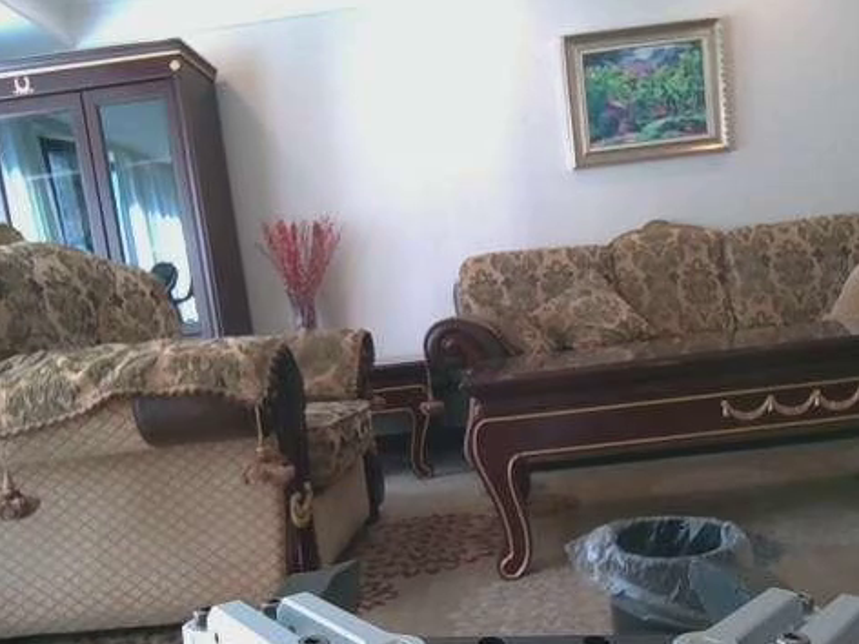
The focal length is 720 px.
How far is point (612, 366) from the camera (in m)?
1.70
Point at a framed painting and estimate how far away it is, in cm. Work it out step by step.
Location: (646, 86)
Opposite edges: (568, 101), (726, 83)
Size in pixels = √((726 − 568)² + (101 − 83)²) = 159 px
True size ≈ 79.0 cm
Distance from the camera = focal length × true size / size in pixels = 720 × 79.0 / 159 = 357.7 cm
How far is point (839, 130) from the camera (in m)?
3.61
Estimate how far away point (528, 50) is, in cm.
360.0
